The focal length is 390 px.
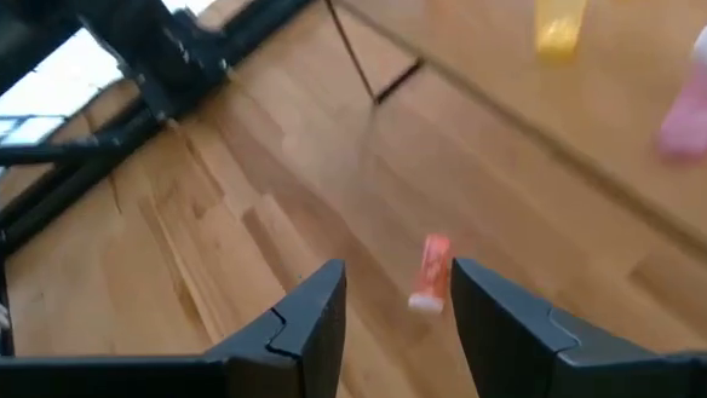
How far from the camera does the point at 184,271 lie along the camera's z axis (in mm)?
433

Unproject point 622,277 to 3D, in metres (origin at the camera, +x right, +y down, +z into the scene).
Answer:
(0.203, 0.059, 0.285)

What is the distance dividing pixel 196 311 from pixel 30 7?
362 mm

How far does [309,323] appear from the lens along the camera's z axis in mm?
67

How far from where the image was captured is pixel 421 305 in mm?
317

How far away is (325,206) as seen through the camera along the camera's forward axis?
404mm

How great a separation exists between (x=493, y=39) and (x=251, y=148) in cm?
32.3

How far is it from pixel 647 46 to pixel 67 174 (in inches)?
26.31

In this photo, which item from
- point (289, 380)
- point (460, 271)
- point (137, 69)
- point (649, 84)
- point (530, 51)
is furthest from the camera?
point (137, 69)

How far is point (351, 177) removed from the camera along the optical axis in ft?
1.338

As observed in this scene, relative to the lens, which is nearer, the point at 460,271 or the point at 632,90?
the point at 460,271

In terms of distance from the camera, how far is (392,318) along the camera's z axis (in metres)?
0.331

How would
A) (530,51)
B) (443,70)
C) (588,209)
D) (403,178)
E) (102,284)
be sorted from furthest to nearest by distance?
(102,284), (403,178), (588,209), (443,70), (530,51)

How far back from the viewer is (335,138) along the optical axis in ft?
1.434

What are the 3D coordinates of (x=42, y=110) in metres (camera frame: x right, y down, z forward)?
(-0.535, -0.152, 0.689)

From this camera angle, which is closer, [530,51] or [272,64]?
[530,51]

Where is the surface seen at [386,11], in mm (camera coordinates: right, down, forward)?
(24, -133, 279)

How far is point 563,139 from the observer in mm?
195

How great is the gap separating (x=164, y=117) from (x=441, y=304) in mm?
429

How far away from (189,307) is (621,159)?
1.306ft

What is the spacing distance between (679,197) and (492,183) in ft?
0.603

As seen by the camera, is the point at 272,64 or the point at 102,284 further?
the point at 272,64

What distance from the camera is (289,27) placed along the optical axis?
0.552 metres
